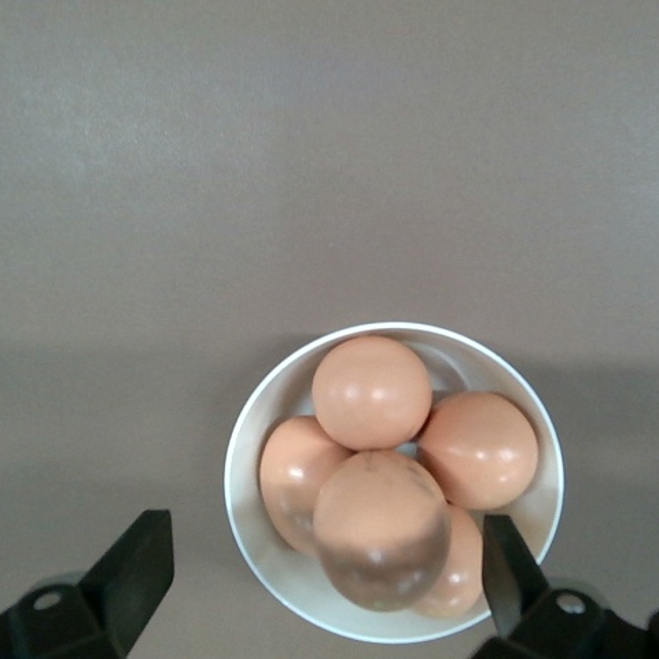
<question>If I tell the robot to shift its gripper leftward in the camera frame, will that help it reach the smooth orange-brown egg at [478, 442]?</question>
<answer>No</answer>
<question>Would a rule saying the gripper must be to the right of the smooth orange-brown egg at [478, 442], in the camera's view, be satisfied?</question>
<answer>No</answer>
